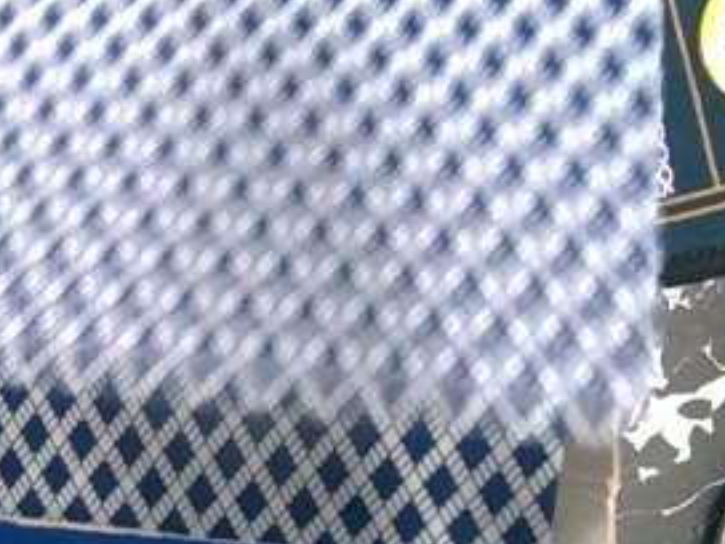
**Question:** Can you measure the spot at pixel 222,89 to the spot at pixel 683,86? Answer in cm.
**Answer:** 27.8 cm

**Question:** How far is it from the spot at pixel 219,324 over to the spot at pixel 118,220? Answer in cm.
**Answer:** 1.1 cm

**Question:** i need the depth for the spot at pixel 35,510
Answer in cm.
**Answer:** 8.3 cm

